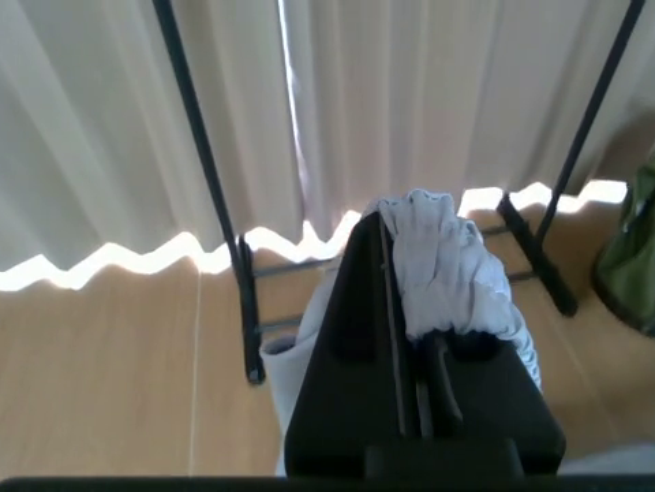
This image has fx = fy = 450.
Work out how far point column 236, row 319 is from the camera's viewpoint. Its depth is about 42.4 inches.
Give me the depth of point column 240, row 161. Around 41.4 inches.
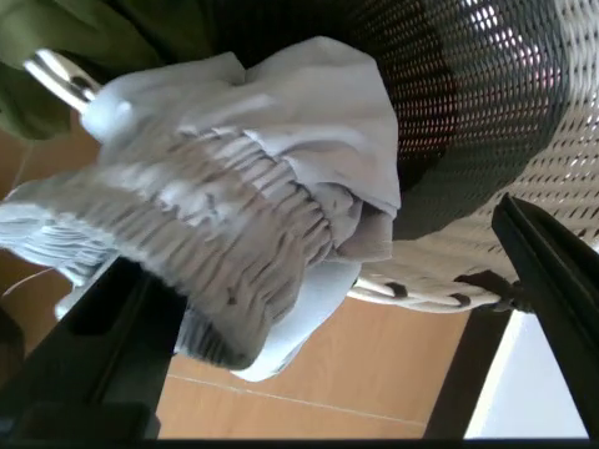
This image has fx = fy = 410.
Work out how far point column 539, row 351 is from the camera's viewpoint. Its depth is about 28.4 inches.
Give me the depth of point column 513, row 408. Around 29.3 inches.
